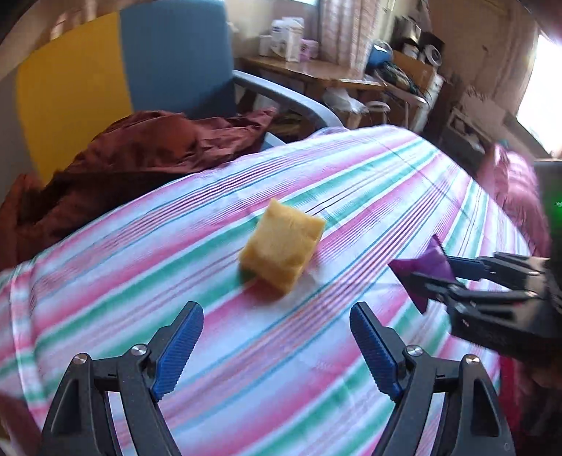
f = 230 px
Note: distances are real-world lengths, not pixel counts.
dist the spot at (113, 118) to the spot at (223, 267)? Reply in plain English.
roughly 64.8 centimetres
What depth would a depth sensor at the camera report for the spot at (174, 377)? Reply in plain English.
About 6.8 centimetres from the camera.
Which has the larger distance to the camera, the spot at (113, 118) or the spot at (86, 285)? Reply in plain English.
The spot at (113, 118) is more distant.
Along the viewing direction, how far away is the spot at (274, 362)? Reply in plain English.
Close to 15.1 centimetres.
